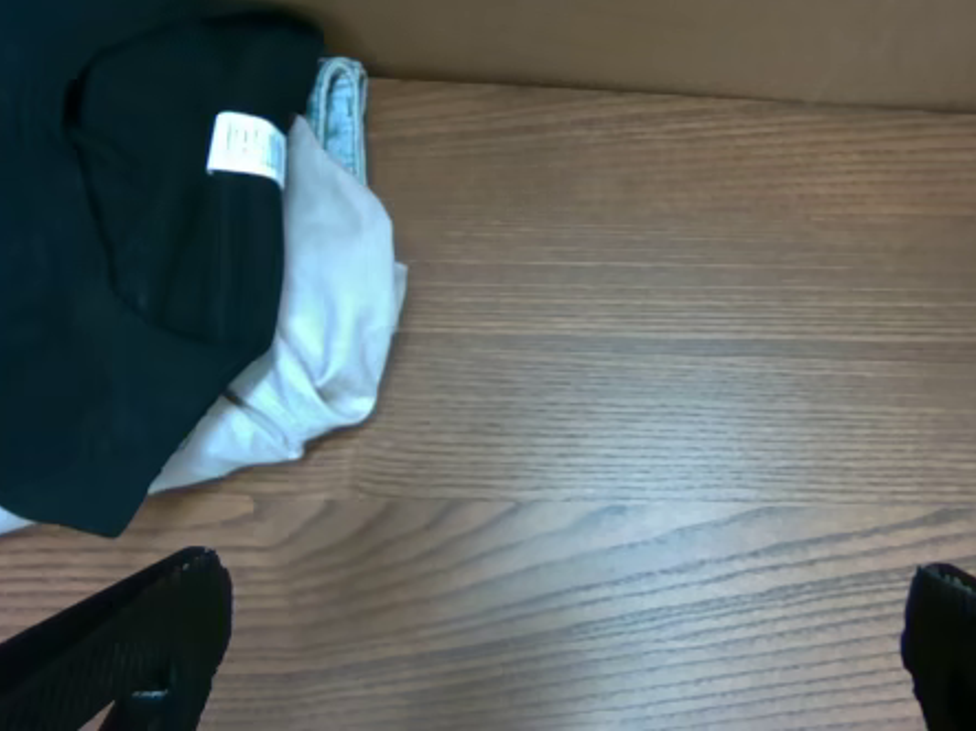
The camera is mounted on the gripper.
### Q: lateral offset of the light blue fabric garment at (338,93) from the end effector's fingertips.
124 mm to the left

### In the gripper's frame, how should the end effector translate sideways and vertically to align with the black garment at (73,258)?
195 mm to the left and 22 mm down

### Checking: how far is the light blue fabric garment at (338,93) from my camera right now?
373 mm

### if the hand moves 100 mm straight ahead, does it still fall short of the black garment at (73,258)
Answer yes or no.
yes

